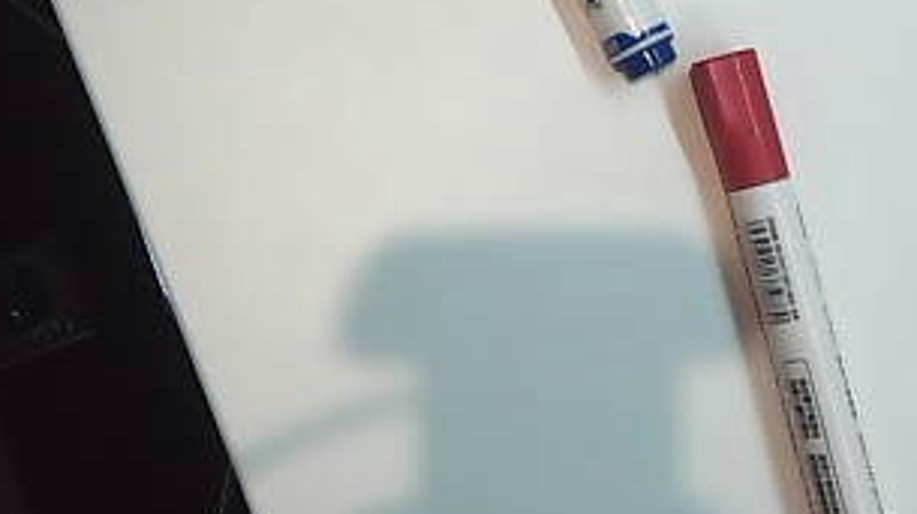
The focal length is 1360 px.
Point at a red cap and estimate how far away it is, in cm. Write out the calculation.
Position in the image: (726, 82)
Edges: (720, 55), (756, 185)
Apparent span = √((756 - 720)² + (185 - 55)²) = 135 px
Real span ≈ 3.1 cm
Depth = focal length · real span / apparent span = 1360 · 3.1 / 135 = 31.2 cm
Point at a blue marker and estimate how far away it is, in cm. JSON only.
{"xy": [626, 22], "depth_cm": 31.2}
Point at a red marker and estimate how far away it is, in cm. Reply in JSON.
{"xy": [822, 413], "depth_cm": 30.8}
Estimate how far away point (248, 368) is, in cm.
31.2
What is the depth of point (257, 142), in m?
0.317
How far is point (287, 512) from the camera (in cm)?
31.0
